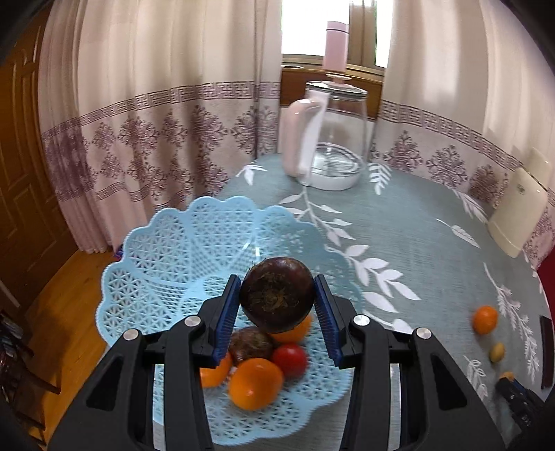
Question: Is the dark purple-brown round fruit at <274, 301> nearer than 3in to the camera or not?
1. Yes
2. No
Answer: 2.

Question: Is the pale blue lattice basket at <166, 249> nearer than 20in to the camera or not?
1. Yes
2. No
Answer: 1.

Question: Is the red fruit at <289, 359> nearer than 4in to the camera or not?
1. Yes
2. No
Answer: 2.

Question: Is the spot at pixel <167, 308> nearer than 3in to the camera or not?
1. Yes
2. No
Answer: 2.

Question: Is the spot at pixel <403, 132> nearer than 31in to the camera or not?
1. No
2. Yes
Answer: 2.

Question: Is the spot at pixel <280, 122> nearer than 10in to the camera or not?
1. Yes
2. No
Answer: 2.

